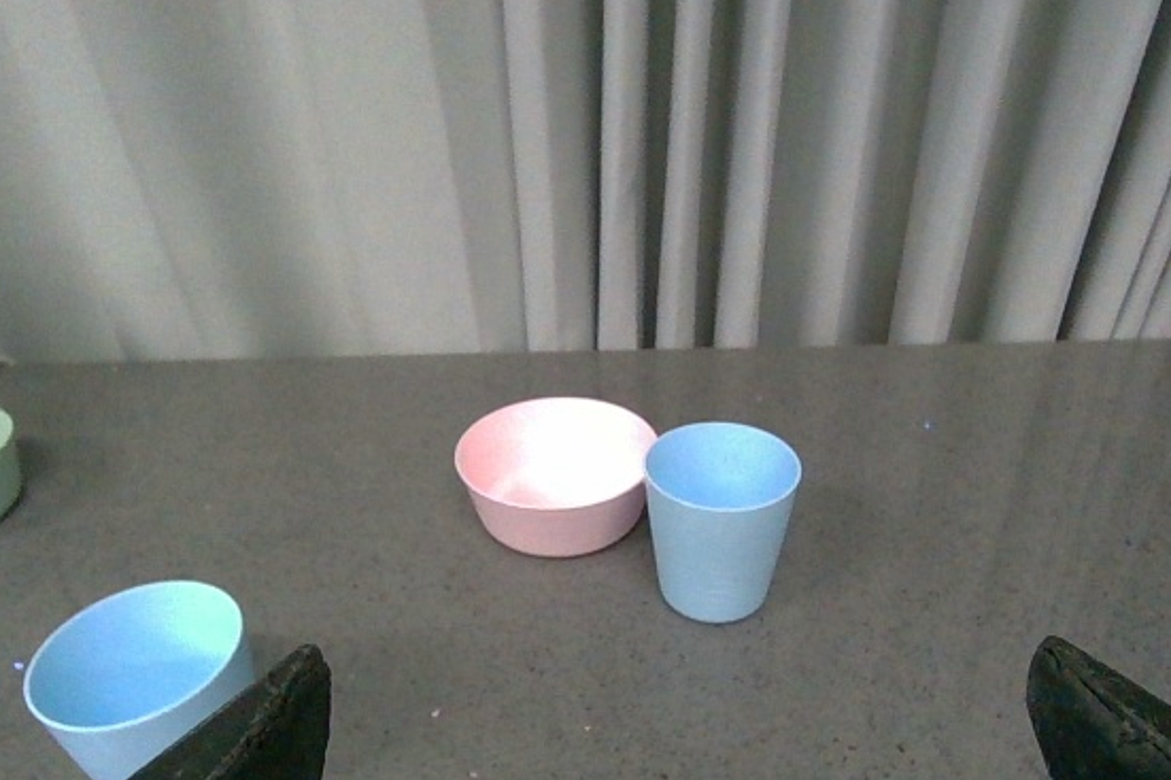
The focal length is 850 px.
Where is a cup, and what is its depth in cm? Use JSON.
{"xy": [721, 477], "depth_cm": 45.7}
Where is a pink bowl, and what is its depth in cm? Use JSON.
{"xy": [551, 466], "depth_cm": 55.1}
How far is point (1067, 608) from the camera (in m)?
0.444
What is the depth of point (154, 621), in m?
0.358
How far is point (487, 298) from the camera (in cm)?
69.5
